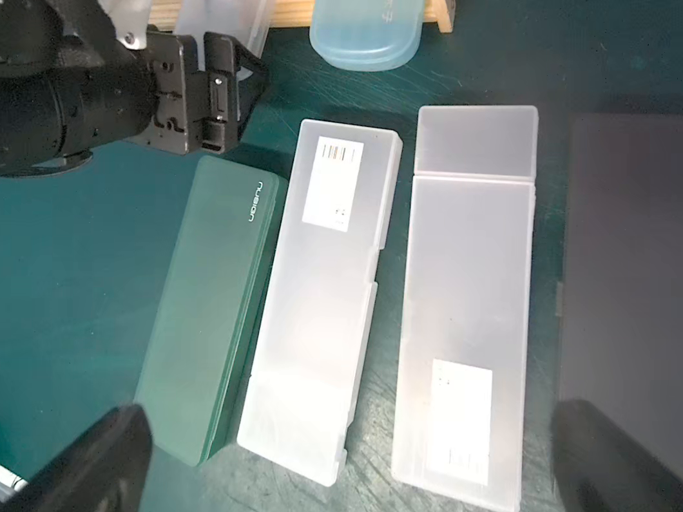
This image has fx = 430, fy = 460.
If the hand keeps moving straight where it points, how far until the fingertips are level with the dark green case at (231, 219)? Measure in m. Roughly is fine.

0.22m

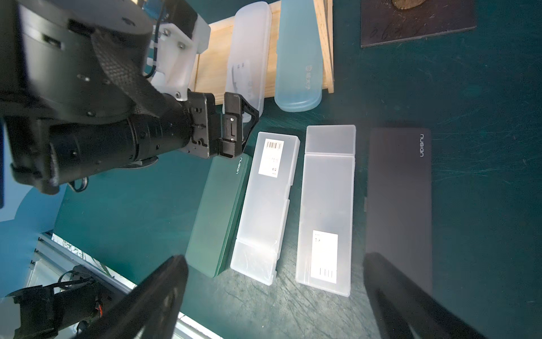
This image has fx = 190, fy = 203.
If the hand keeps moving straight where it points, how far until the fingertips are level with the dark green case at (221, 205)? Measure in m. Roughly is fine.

0.20m

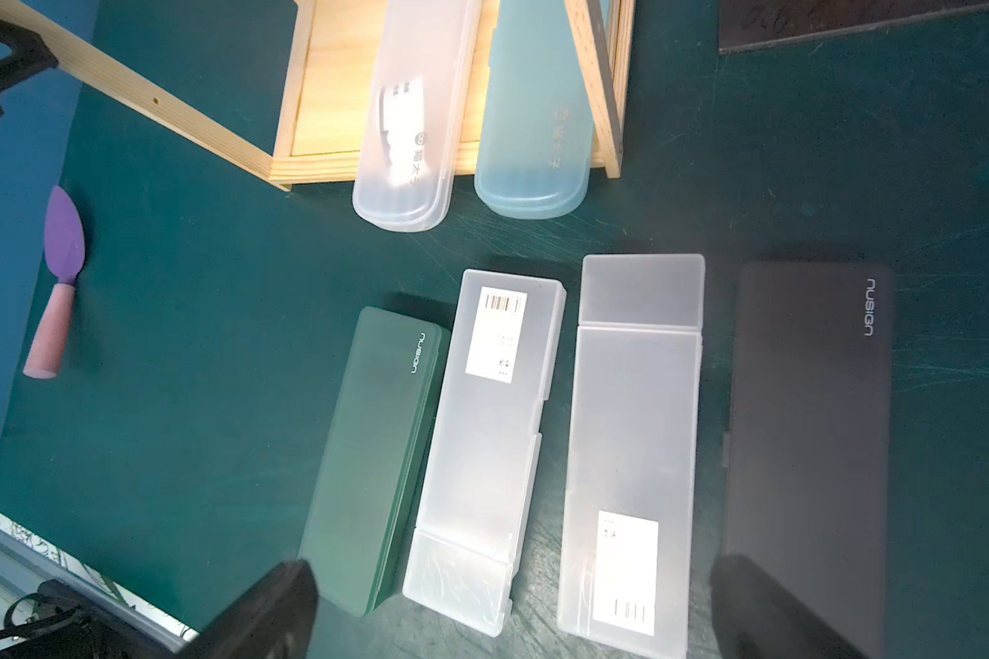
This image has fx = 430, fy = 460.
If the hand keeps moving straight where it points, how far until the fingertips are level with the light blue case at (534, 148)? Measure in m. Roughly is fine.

0.24m

